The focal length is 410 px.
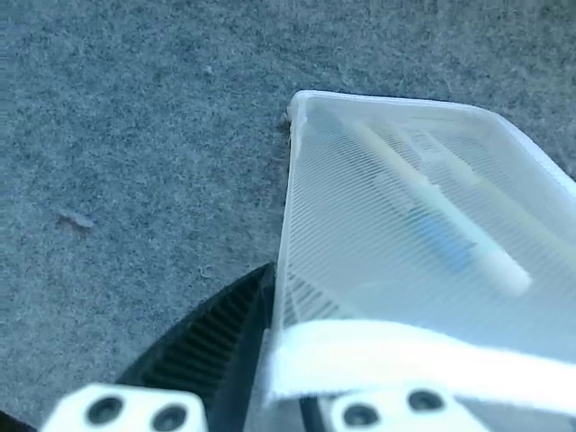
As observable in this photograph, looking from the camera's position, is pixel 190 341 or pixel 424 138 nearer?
pixel 190 341

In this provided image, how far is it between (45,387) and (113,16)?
9.56 inches

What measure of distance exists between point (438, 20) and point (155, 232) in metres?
0.228

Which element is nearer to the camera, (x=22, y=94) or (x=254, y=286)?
(x=254, y=286)

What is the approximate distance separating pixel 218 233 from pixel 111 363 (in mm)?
106

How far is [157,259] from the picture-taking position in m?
0.265

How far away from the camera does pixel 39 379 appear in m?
0.260

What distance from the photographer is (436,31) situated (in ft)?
0.862

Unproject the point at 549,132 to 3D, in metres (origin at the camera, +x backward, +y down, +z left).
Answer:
(-0.264, -0.054, -0.168)

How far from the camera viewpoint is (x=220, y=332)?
10.3cm

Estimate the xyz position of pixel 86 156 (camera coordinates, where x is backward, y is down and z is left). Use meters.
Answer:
(-0.266, -0.040, 0.132)

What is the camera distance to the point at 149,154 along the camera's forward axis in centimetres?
26.6

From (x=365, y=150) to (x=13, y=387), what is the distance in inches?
10.68

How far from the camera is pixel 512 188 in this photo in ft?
0.816

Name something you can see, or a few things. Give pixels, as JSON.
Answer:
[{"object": "translucent white mesh pouch", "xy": [405, 225]}, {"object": "blue-and-white pen", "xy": [441, 238]}]

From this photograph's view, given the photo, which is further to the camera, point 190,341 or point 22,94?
point 22,94

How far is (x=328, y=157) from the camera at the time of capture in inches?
9.66

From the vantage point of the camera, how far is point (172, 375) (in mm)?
86
